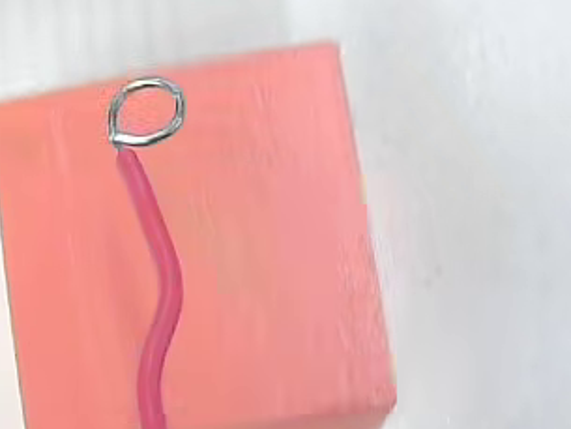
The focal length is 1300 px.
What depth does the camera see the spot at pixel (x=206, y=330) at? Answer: 16.8 cm
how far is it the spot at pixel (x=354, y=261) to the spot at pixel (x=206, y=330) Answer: 2.1 cm
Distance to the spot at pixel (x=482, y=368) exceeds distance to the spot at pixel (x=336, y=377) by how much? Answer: 4.6 cm
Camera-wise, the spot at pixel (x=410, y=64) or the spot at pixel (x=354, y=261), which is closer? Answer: The spot at pixel (x=354, y=261)
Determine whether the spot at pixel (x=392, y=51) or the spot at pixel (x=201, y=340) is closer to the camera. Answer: The spot at pixel (x=201, y=340)
